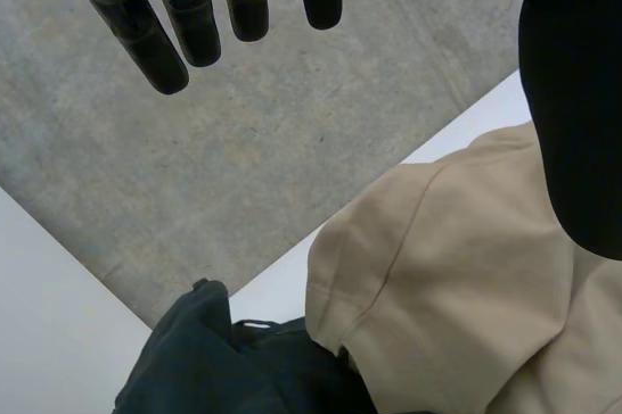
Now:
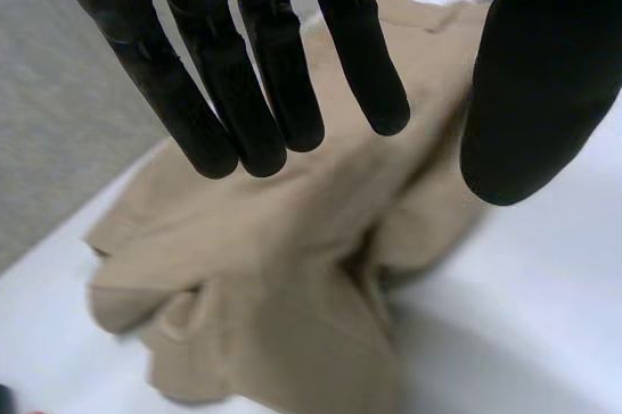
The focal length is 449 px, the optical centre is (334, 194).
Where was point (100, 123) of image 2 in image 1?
[409, 98]
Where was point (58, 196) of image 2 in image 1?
[366, 165]
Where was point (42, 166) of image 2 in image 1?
[358, 136]
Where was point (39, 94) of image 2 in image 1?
[364, 68]
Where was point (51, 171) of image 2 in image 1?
[364, 141]
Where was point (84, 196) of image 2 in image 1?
[387, 167]
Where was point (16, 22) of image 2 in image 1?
[357, 1]
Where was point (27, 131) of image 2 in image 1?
[351, 102]
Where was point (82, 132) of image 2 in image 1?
[393, 106]
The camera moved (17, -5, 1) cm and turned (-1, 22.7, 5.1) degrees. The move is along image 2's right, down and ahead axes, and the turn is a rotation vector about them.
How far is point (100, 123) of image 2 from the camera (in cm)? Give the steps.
In image 1: (409, 98)
Lens distortion: small
Corrected for the turn = (409, 98) rotated by (1, -22.7, -5.1) degrees = (219, 90)
Disparity in x = 219 − 100 = 119 px
Pixels from centre = 219 − 334 = -115 px
Depth = (focal length × move right − pixels from centre × move ahead) / disparity = (449 × 17 − (-115) × 1) / 119 = (7633 − (-115)) / 119 = 7748 / 119 = 65.1 cm
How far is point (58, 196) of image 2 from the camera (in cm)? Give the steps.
In image 1: (366, 165)
Lens distortion: small
Corrected for the turn = (366, 165) rotated by (1, -22.7, -5.1) degrees = (180, 161)
Disparity in x = 180 − 58 = 122 px
Pixels from centre = 180 − 334 = -154 px
Depth = (focal length × move right − pixels from centre × move ahead) / disparity = (449 × 17 − (-154) × 1) / 122 = (7633 − (-154)) / 122 = 7787 / 122 = 63.8 cm
